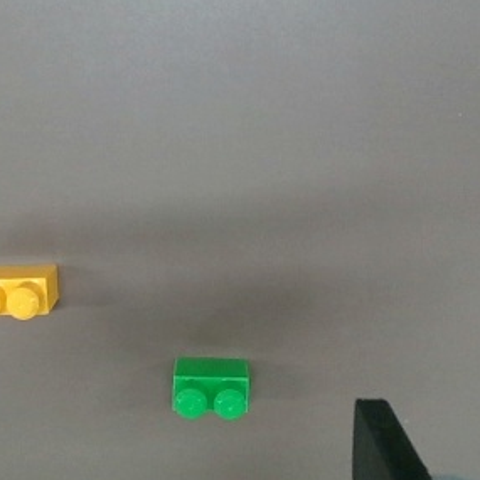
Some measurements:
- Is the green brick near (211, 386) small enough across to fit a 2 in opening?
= No
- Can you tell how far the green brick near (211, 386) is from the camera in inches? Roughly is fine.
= 21
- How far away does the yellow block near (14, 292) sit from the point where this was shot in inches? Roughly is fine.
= 20
